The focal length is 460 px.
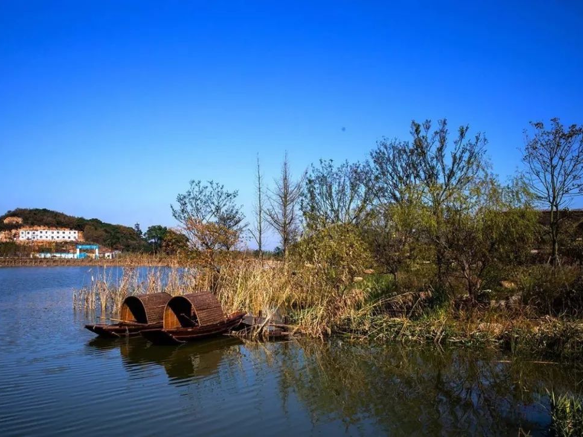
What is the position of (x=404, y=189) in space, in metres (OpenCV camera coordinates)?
(3.49, -0.88, 14.16)

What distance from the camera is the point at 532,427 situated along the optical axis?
621 cm

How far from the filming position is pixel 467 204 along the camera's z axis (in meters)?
11.8

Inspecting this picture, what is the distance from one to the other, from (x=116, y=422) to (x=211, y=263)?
1051 centimetres

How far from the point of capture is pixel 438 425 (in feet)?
20.8

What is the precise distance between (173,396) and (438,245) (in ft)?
26.1

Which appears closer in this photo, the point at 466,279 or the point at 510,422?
the point at 510,422

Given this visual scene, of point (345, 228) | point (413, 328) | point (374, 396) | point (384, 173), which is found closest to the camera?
point (374, 396)

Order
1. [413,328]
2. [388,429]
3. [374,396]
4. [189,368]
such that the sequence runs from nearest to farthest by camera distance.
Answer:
[388,429], [374,396], [189,368], [413,328]

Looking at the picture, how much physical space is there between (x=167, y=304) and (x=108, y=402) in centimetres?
510

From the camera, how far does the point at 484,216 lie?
11.6m

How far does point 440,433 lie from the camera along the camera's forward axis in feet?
20.0

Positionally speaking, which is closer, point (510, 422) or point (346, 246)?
point (510, 422)

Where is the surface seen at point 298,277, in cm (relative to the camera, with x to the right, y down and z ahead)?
(21, 187, 1460)

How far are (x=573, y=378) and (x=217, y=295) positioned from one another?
34.6 ft

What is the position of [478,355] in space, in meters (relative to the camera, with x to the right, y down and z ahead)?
(4.05, 2.97, 9.92)

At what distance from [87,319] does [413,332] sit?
10.8m

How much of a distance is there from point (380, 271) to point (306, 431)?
11.2 meters

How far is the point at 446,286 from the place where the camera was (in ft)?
43.2

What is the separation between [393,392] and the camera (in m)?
7.76

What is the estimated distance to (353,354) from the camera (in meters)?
10.5

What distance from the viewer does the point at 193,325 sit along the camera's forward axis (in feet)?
42.6

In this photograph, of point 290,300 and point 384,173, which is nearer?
point 290,300
